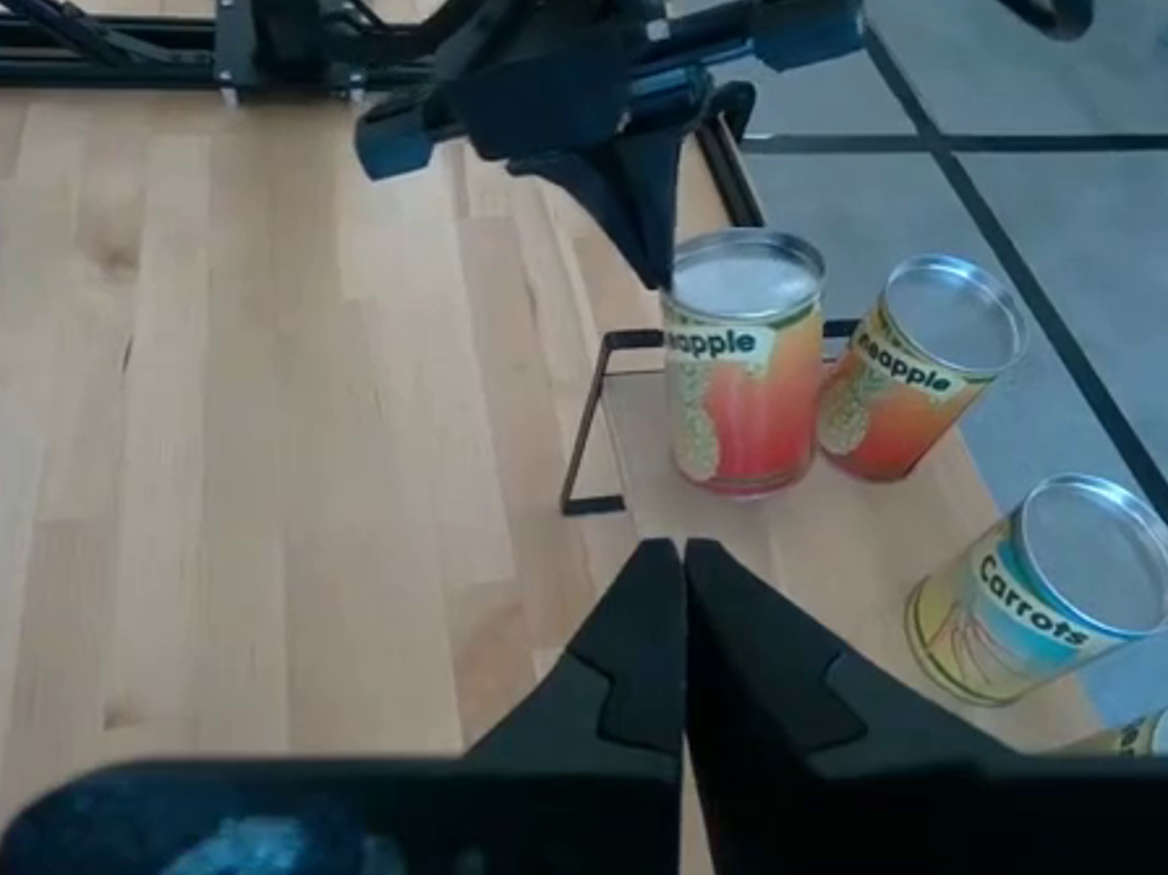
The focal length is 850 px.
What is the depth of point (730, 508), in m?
0.421
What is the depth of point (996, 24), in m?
2.683
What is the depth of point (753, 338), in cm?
32.6
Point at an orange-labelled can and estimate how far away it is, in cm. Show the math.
Position in the image: (941, 333)
Endpoints: (827, 450), (991, 278)
Size in pixels = √((991 − 827)² + (450 − 278)²) = 238 px
True size ≈ 11.3 cm
Distance from the camera = focal length × true size ÷ size in pixels = 850 × 11.3 ÷ 238 = 40.4 cm
